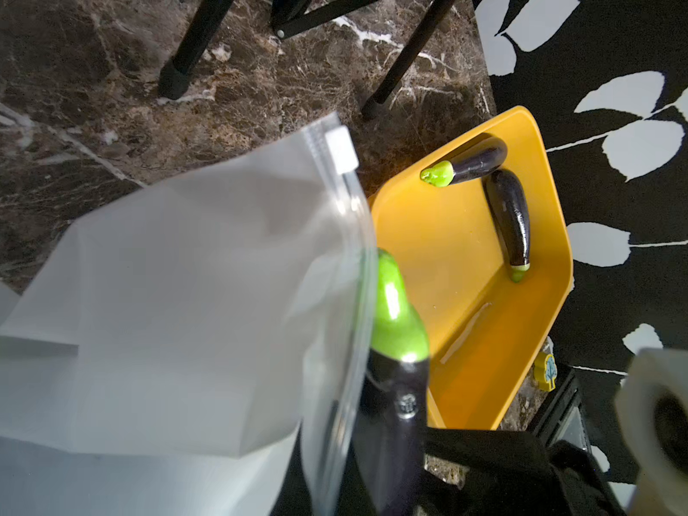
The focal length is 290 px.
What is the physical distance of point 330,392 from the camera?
0.275ft

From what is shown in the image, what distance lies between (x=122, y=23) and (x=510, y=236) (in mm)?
495

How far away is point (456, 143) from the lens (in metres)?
0.291

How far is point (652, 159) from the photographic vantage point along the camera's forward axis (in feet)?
1.514

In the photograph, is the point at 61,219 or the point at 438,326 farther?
the point at 438,326

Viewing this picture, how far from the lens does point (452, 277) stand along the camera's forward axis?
39.5 cm

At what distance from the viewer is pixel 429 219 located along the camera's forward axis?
0.373m

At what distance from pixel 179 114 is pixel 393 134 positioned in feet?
0.769

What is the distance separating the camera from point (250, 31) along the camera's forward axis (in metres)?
0.243

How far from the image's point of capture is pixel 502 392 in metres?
0.326

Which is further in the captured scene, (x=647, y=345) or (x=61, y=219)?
(x=647, y=345)

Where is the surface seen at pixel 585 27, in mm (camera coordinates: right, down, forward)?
(363, -328, 465)

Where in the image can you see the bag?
(180, 290)

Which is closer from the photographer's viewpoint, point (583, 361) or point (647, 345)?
point (647, 345)

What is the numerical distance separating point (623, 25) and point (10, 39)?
2.246 feet

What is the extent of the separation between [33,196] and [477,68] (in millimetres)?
576

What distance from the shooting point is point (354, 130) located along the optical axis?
0.309m

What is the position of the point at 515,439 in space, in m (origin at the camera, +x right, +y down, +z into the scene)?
(0.071, 0.071, 0.130)
